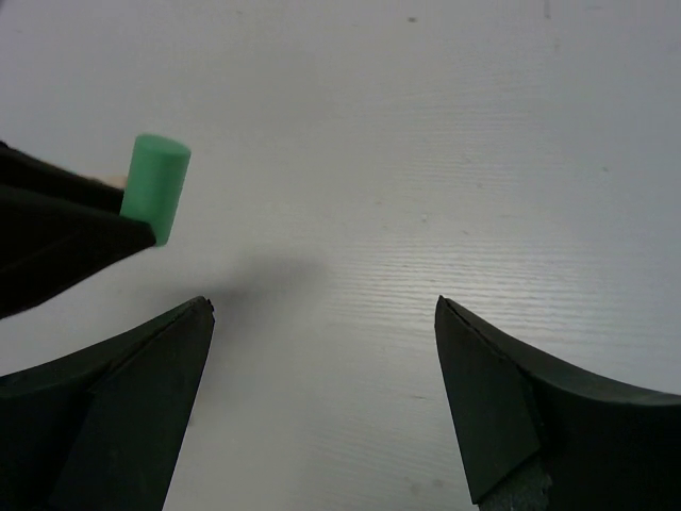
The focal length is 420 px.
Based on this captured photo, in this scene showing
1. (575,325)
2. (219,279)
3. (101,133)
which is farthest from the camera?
(101,133)

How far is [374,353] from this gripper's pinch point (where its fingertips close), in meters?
0.160

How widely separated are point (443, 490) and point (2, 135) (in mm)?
682

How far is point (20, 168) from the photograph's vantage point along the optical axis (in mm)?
225

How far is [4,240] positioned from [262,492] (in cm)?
22.7

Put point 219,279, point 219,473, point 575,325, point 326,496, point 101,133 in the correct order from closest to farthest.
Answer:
point 575,325, point 326,496, point 219,473, point 219,279, point 101,133

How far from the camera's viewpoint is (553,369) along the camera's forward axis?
0.084 m

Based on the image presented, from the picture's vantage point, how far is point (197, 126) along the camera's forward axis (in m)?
0.432

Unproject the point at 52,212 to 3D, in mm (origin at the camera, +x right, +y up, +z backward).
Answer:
(-142, 24, -204)

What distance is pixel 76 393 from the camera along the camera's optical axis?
7.3 cm

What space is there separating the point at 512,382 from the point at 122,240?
0.215 metres

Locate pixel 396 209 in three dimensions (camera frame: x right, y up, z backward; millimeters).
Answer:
(43, 41, -326)

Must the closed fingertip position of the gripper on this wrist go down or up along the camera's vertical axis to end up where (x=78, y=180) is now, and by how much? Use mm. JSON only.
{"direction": "up", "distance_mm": 64}

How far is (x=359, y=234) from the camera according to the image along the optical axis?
13.01 inches

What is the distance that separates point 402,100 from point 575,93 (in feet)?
0.428

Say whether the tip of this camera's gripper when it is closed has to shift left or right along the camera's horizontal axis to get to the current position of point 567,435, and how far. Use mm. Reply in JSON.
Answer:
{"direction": "right", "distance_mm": 42}

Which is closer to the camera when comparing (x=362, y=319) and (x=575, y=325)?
(x=575, y=325)

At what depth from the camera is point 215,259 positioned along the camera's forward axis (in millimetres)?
373

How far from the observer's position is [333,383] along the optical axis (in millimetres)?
302

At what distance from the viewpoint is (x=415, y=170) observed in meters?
0.330

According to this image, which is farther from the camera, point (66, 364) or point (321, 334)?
point (321, 334)

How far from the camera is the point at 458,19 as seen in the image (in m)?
0.358

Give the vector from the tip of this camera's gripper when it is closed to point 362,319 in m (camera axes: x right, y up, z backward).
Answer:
(0.022, -0.026, -0.159)

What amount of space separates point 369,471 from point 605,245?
0.702 feet

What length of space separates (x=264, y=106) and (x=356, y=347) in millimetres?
253

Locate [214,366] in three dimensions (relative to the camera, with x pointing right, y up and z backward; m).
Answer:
(-0.104, -0.086, -0.341)

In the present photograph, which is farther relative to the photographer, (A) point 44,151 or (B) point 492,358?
(A) point 44,151
